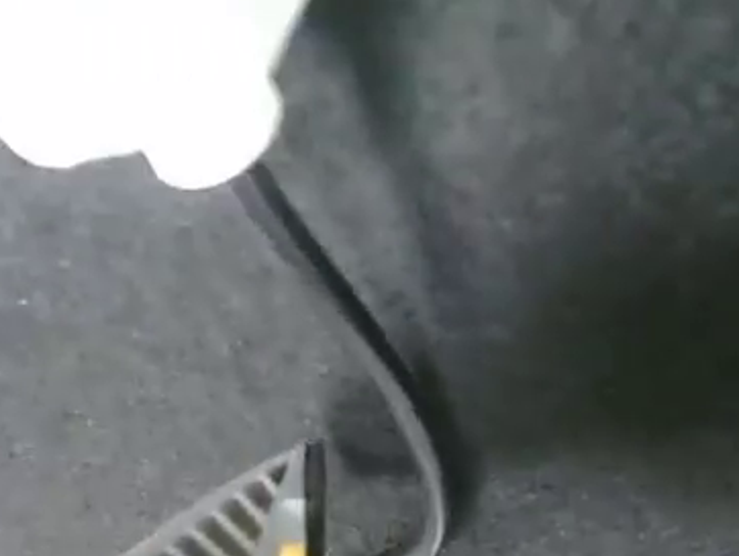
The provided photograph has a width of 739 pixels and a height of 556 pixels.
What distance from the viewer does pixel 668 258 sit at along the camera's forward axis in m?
0.09

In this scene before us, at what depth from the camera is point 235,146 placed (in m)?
0.07

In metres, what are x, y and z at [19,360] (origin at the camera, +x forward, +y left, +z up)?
(0.129, 0.049, -0.012)

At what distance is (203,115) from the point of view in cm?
6.4

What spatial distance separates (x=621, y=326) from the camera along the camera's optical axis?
10.0 centimetres

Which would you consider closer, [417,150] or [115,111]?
[115,111]

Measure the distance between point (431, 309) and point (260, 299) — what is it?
21 millimetres

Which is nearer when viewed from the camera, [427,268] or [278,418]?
[427,268]

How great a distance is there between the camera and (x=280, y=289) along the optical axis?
0.355 ft

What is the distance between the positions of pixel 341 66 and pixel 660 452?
0.06m

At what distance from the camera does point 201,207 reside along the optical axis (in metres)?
0.10

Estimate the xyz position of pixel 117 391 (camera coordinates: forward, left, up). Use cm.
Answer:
(12.9, 3.5, -1.6)

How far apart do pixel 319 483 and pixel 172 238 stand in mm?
38

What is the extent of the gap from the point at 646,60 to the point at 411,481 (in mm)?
69

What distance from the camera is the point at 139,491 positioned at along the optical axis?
5.76 inches

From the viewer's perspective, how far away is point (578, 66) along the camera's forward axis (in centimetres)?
8.2

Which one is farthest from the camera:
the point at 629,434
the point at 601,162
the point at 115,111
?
the point at 629,434

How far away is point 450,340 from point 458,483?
27 mm

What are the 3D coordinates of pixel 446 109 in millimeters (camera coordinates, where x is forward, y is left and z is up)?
(87, -7, 16)

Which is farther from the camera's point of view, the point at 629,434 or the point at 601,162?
the point at 629,434

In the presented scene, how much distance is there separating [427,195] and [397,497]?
0.178 feet

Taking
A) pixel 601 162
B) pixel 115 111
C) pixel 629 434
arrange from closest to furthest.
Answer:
pixel 115 111
pixel 601 162
pixel 629 434

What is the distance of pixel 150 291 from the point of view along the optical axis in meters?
0.11
